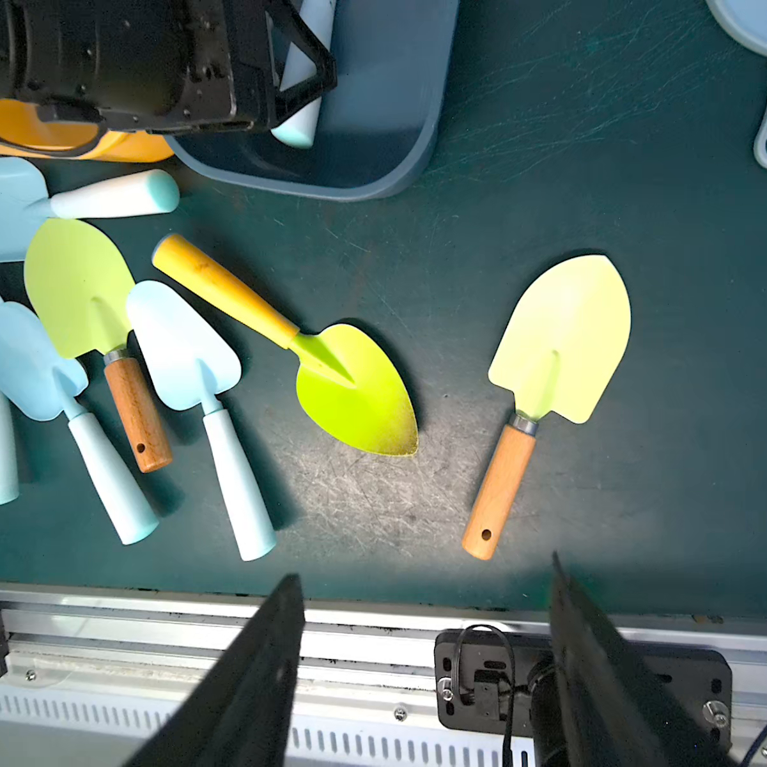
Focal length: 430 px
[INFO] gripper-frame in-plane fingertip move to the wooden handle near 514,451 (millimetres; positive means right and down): [56, 85]
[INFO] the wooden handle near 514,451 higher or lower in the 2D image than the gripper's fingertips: higher
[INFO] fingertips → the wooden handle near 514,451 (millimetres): 194
